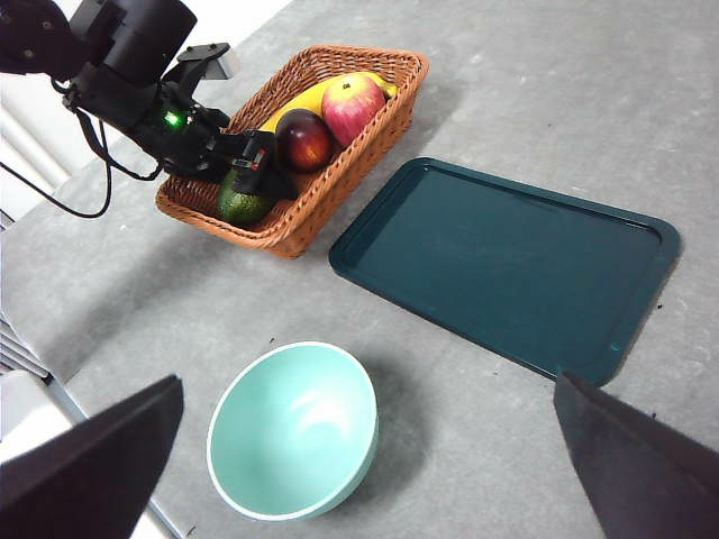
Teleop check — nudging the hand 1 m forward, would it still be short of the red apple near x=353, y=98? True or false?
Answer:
False.
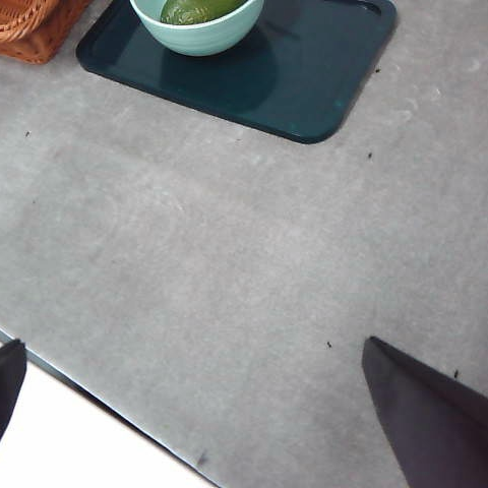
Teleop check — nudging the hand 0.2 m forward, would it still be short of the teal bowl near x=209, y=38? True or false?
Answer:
True.
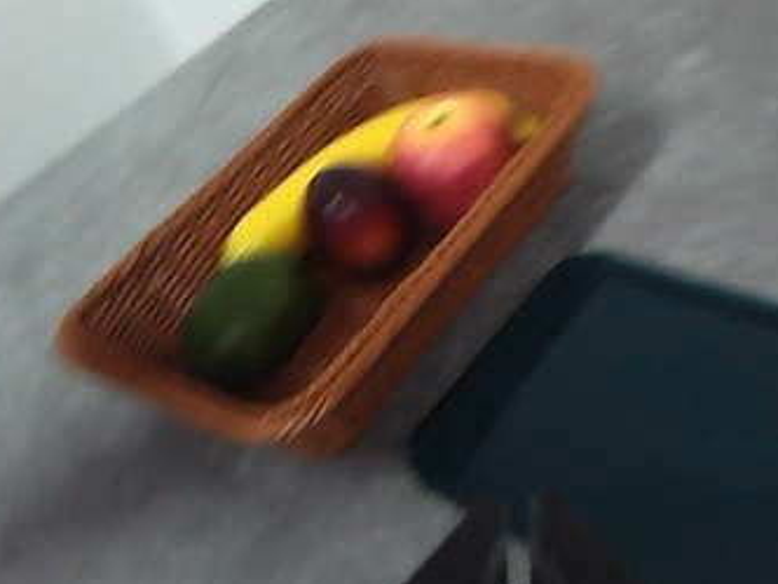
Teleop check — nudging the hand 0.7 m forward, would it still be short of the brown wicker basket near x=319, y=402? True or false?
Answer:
False.
